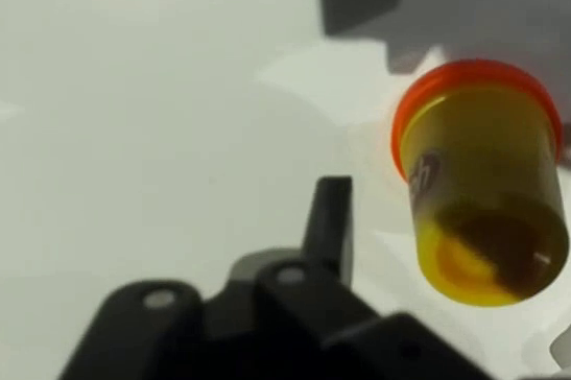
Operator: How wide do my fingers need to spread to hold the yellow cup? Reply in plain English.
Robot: For the yellow cup, the width is 1.5 in.
